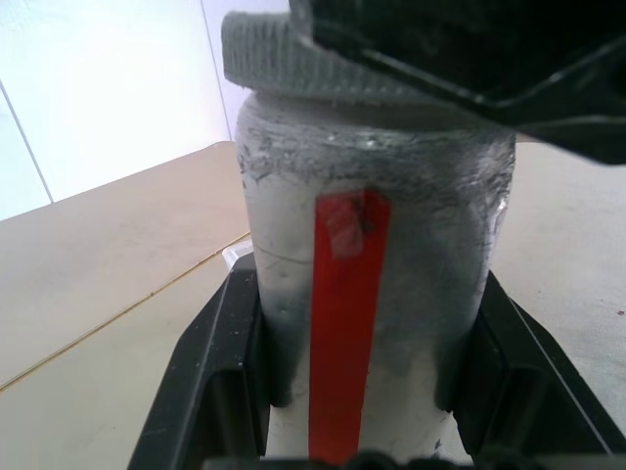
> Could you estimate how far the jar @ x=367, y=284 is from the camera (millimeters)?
56 millimeters
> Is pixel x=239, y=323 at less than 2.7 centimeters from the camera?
No
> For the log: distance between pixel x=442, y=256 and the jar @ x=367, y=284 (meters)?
0.012 meters
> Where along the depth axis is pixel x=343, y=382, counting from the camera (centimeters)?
6.3 centimeters
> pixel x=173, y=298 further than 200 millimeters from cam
Yes
